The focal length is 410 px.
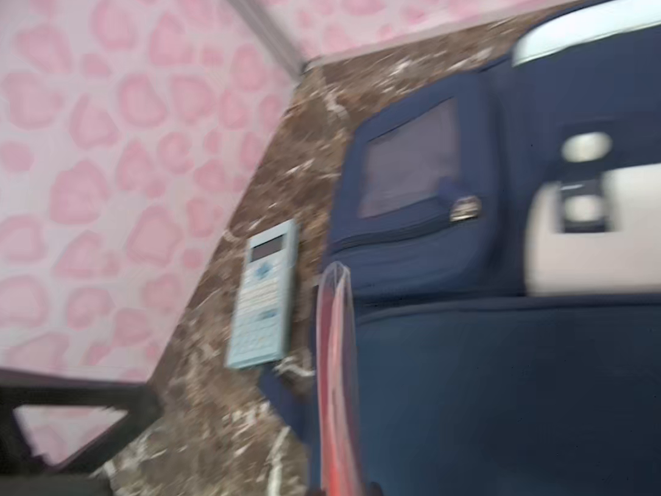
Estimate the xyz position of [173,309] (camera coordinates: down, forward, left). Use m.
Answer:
(0.094, 0.676, 0.256)

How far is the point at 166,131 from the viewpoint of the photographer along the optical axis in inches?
24.81

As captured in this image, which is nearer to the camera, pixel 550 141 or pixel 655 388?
pixel 655 388

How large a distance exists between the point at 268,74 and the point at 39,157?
15.08 inches

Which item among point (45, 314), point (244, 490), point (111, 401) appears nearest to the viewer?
point (111, 401)

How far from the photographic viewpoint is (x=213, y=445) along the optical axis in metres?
0.443

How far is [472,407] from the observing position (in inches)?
7.57

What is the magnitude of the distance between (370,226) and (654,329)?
0.171m

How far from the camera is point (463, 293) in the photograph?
229 millimetres

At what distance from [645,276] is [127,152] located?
0.618 meters

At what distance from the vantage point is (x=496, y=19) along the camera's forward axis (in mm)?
476

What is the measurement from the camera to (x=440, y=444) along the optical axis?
0.647 feet

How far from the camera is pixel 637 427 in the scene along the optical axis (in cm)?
15.4

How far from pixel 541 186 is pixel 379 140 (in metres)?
0.148

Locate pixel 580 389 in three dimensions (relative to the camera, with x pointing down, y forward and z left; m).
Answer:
(0.055, 0.168, -0.104)

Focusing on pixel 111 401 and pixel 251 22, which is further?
pixel 251 22

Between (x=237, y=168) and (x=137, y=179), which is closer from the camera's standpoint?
(x=137, y=179)

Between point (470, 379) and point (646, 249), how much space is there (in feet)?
0.323

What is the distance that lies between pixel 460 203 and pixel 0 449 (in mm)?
254

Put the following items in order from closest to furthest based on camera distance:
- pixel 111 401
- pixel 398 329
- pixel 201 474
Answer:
pixel 111 401, pixel 398 329, pixel 201 474

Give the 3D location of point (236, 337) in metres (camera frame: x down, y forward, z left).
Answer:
(0.096, 0.473, 0.108)

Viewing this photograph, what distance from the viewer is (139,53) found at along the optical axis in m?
0.590

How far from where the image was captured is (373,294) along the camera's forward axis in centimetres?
26.0
